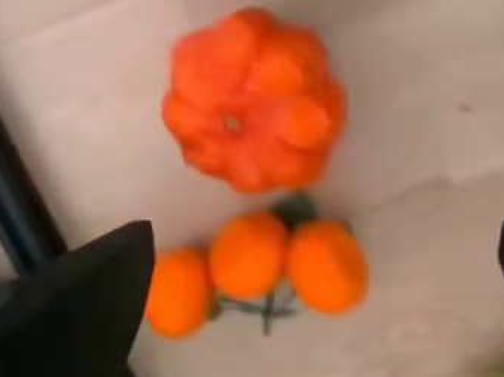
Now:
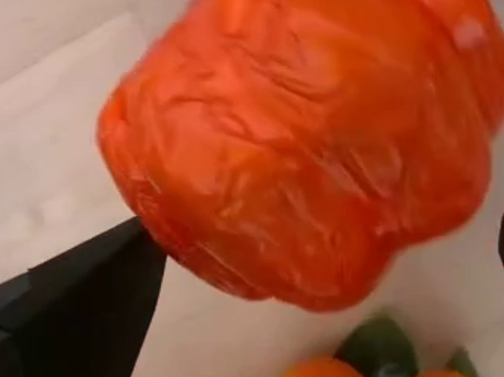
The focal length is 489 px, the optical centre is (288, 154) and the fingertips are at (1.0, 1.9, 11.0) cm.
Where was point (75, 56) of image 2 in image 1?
[136, 1]
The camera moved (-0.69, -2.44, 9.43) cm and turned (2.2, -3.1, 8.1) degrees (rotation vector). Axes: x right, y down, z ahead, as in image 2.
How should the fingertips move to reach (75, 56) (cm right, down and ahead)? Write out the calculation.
In image 1: (136, 1)
Lens distortion: small
With the camera's turn undone = (136, 1) rotated by (-2.2, 3.1, -8.1) degrees = (148, 44)
Shift in x = 148 - 75 = 73 px
Pixels from centre = 148 - 288 = -140 px
Depth = (focal length * move right - pixels from centre * move ahead) / shift = (489 * (-0.69) - (-140) * 9.43) / 73 = (-337.41 - (-1320.2)) / 73 = 982.79 / 73 = 13.5 cm
Right of the camera = (x - centre x) * depth / focal length = (75 - 288) * 13.5 / 489 = -5.9 cm
Down from the camera = (y - centre y) * depth / focal length = (56 - 154) * 13.5 / 489 = -2.7 cm
From the fingertips = (right, down, depth) - fingertips = (-5.9, -2.7, 13.5) - (1.0, 1.9, 11.0) = (-6.9, -4.6, 2.5) cm
Would closing now pinch that exact spot? no
